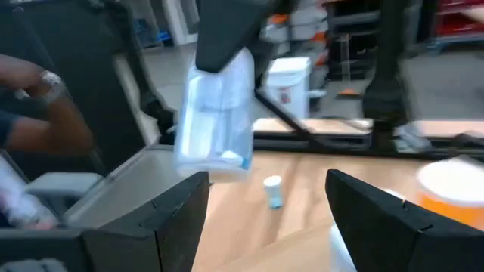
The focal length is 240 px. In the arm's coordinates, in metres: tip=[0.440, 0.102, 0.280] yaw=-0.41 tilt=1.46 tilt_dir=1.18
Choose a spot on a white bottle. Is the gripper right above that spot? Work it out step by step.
White bottle: pixel (214, 140)
Where the gripper would land: (266, 178)
Offset right in the image ≈ -0.016 m
Offset up in the image ≈ -0.008 m, ignoring height (the point only appears above the landing spot because of the viewpoint)
Image right, in the arm's axes = (cos(yaw), sin(yaw)) = (cos(-0.41), sin(-0.41)) = (0.917, -0.399)
Image up, in the arm's axes = (-sin(yaw), cos(yaw)) = (0.399, 0.917)
Move = offset right × image right + offset up × image up = -0.016 × (0.917, -0.399) + (-0.008) × (0.399, 0.917) = (-0.018, -0.001) m
Goal = tip + move = (0.440, 0.102) + (-0.018, -0.001) = (0.422, 0.101) m
Distance to move = √((-0.018)² + (-0.001)²) = 0.018 m
Lined up (within 0.02 m)? 0.018 < 0.02, so yes
